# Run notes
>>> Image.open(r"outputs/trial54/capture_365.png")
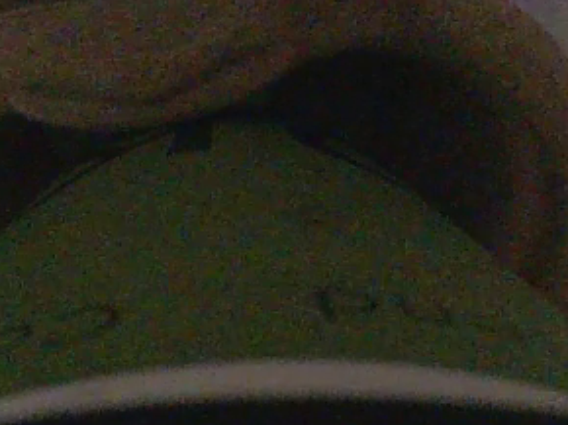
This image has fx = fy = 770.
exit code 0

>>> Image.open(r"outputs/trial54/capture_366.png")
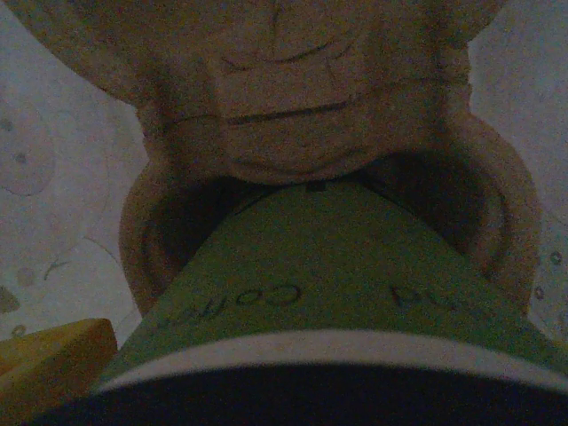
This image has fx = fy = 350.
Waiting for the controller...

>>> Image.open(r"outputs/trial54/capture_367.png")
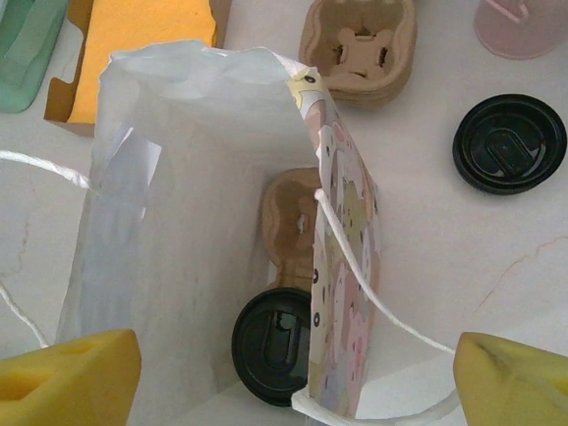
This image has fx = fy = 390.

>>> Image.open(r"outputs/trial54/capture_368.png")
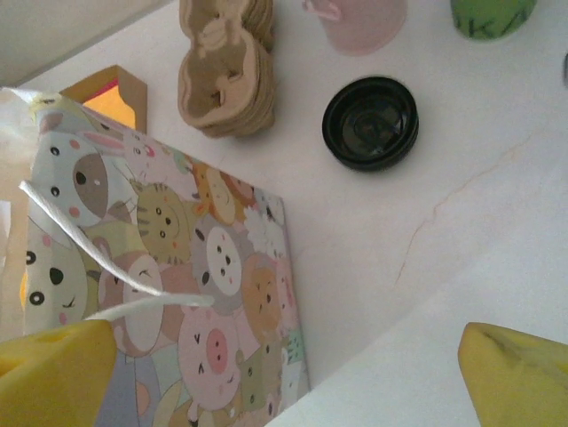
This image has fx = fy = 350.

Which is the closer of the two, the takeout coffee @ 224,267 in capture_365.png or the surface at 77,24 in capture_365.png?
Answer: Pretty sure it's the takeout coffee @ 224,267 in capture_365.png.
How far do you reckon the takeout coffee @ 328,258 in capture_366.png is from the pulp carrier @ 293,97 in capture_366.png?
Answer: It comes to 3.9 cm.
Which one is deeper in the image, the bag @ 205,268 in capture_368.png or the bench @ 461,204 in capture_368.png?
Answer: The bench.
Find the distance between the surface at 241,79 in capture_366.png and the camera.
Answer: About 8.1 cm.
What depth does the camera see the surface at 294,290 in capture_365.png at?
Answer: I'd say 6.1 cm.
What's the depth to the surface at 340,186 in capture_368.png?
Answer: 37.4 cm, roughly.
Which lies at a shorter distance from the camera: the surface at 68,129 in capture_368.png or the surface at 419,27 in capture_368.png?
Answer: The surface at 68,129 in capture_368.png sits closer.
